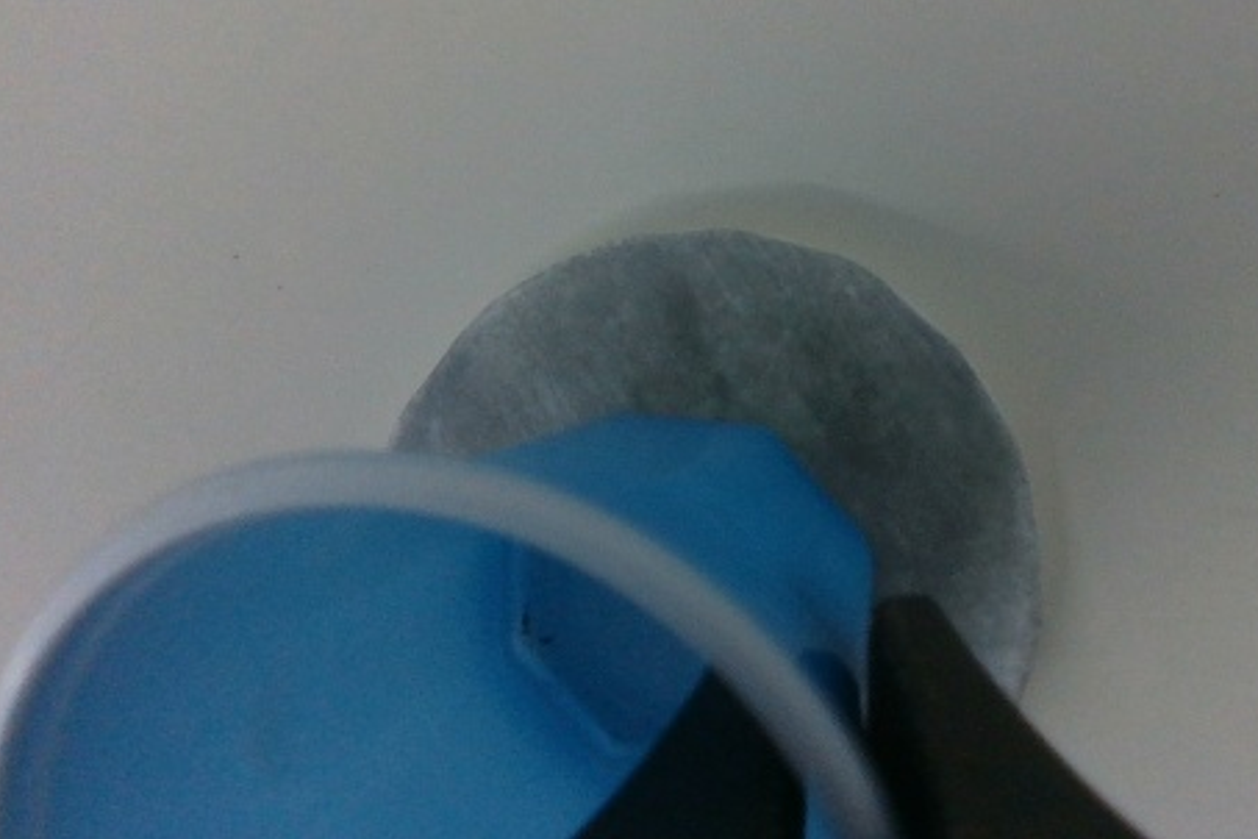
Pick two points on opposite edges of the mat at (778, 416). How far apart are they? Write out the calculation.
Actual size ≈ 7.9 cm
Endpoints: (493, 303), (1033, 517)
Size in pixels = √((1033 − 493)² + (517 − 303)²) = 581 px
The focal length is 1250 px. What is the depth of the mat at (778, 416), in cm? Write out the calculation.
Depth = focal length × actual size ÷ size in pixels = 1250 × 7.9 ÷ 581 = 17.0 cm
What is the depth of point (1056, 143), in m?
0.17
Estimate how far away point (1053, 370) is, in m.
0.17
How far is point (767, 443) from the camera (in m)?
0.17
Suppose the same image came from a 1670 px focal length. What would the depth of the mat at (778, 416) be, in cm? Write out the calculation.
Depth = focal length × actual size ÷ size in pixels = 1670 × 7.9 ÷ 581 = 22.7 cm
